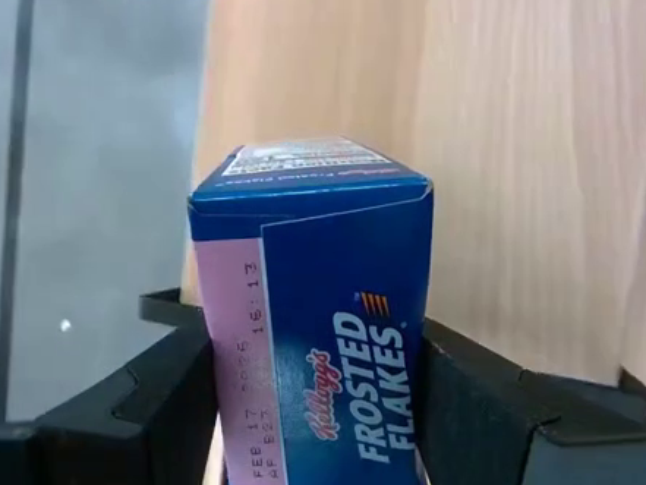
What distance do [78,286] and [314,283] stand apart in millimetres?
1640

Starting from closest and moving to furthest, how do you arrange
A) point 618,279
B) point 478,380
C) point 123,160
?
point 478,380
point 618,279
point 123,160

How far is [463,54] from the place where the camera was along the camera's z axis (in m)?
0.20

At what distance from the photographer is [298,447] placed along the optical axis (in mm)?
85

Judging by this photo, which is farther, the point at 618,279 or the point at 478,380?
the point at 618,279

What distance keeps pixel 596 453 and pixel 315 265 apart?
0.142 ft

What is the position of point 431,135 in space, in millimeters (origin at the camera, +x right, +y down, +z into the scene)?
(45, -45, 206)

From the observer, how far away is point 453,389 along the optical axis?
0.08 metres

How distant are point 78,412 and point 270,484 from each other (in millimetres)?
44

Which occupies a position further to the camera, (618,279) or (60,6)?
(60,6)

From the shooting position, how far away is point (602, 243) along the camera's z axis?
0.628 ft

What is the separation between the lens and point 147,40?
1.40m

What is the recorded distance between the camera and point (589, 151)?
0.19 m

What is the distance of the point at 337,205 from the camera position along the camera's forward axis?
76 millimetres

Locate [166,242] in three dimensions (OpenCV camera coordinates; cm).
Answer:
(-47.9, 0.0, 140.7)

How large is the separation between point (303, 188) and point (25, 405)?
6.329 feet

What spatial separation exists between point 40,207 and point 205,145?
62.47 inches

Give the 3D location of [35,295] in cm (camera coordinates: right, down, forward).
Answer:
(-99.9, 18.3, 154.5)

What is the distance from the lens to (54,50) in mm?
1495

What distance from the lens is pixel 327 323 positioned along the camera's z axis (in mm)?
80

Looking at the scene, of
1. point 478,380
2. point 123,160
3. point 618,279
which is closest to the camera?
point 478,380

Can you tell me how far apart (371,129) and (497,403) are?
16.1 centimetres

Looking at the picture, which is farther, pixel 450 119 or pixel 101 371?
pixel 101 371
